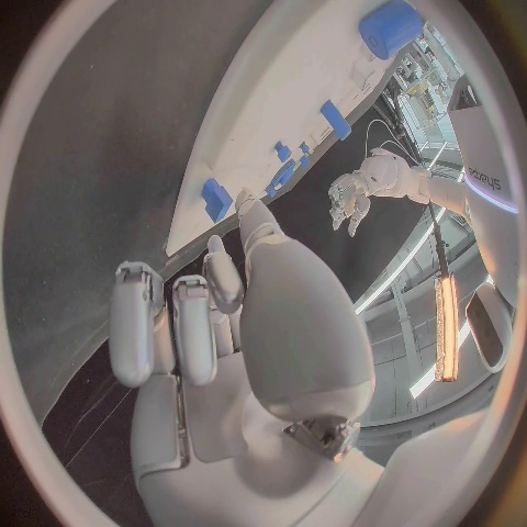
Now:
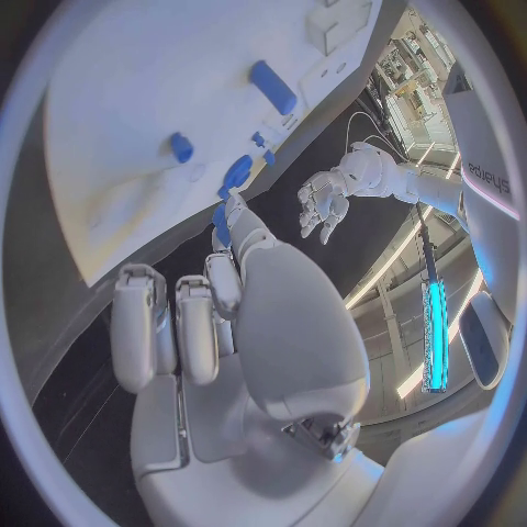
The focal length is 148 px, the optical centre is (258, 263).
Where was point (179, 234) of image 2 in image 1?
[228, 223]
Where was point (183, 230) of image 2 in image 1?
[232, 220]
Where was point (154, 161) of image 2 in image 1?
[260, 157]
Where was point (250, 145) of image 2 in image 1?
[297, 152]
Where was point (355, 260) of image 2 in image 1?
[371, 260]
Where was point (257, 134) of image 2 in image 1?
[303, 143]
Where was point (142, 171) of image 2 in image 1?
[252, 162]
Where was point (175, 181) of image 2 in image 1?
[250, 175]
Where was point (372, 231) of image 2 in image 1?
[388, 231]
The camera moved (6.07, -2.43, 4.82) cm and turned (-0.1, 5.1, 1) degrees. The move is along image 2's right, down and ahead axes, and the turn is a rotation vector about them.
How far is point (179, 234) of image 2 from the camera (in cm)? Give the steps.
In image 1: (228, 223)
Lens distortion: too large to triangulate
Depth ≈ 27.0 cm
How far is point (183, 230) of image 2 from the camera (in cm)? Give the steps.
In image 1: (232, 220)
Lens distortion: too large to triangulate
Depth ≈ 27.4 cm
